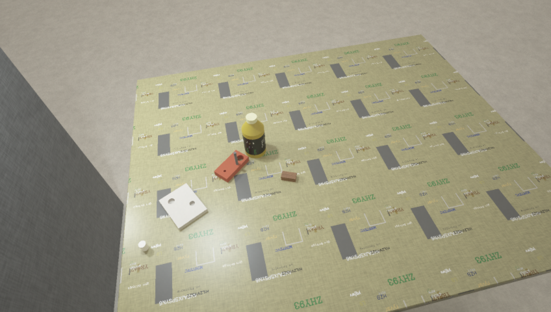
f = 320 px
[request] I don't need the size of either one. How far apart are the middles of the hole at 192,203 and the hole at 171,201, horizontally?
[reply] 2.3 inches
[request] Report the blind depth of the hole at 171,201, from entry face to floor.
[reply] 0.3 inches
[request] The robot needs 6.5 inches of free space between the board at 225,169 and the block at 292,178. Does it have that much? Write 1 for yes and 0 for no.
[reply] 0
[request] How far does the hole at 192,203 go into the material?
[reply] 0.4 inches
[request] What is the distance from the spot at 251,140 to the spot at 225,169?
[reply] 4.4 inches
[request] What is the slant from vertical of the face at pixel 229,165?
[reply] 90°
